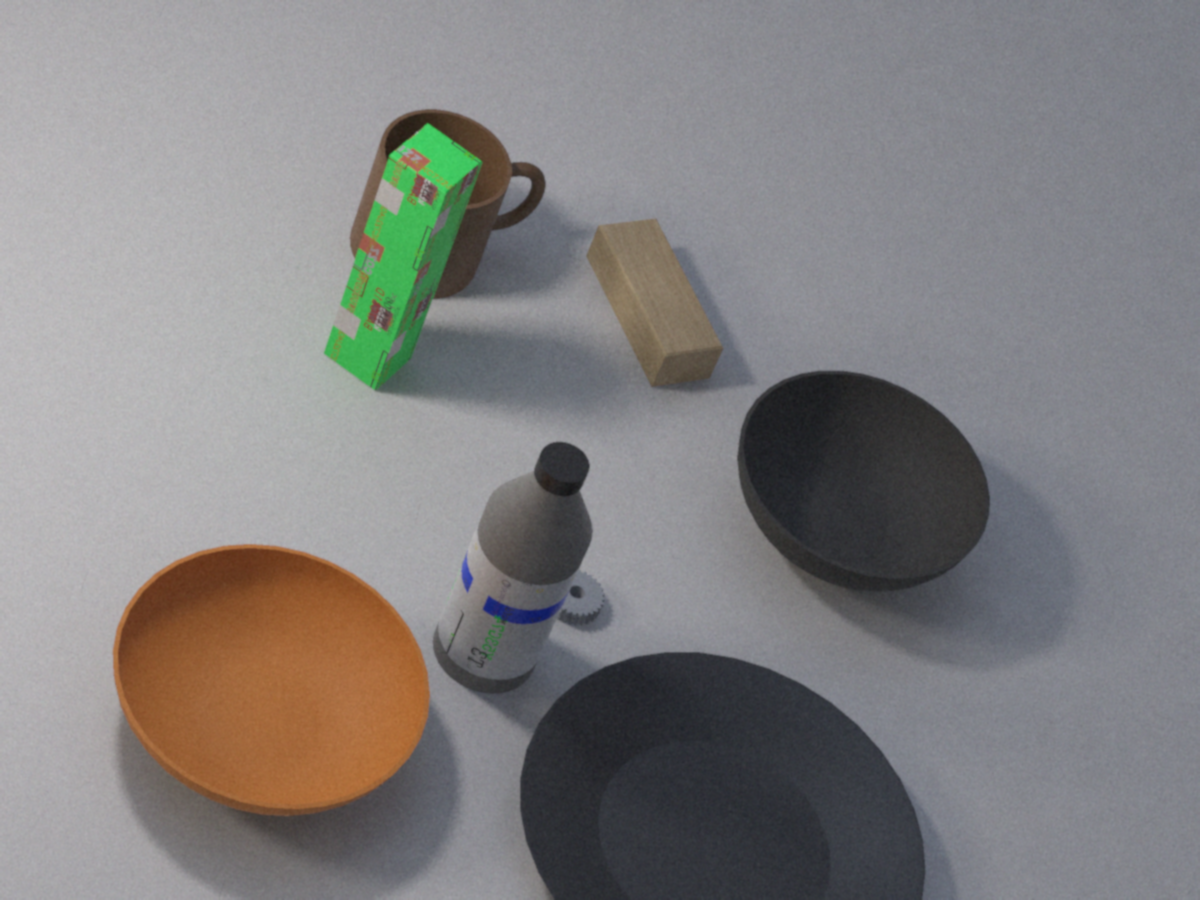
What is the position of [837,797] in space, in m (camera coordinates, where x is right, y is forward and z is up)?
(0.145, 2.158, -0.212)

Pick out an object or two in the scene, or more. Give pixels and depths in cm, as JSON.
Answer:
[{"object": "block", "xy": [654, 302], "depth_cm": 234.6}, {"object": "gear", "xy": [584, 602], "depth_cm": 219.7}]

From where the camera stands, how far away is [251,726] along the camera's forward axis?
2077 millimetres

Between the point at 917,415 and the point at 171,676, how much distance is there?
547 millimetres

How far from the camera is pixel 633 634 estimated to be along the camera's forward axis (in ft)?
7.239

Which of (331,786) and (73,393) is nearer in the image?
(331,786)

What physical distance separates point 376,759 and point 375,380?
0.992 feet

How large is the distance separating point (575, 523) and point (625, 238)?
0.376 meters

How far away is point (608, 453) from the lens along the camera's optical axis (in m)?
2.296

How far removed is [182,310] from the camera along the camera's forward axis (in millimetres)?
2273

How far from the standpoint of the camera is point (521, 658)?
2.124 meters

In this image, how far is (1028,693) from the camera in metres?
2.266

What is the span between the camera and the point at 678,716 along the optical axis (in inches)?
85.20

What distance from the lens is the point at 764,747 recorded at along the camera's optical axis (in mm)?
2170

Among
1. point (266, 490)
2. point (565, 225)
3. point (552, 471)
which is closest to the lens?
point (552, 471)

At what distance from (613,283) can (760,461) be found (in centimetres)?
16.8

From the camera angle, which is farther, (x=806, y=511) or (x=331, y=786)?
(x=806, y=511)

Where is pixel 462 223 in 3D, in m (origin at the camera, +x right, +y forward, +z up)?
(-0.089, 2.285, 0.146)
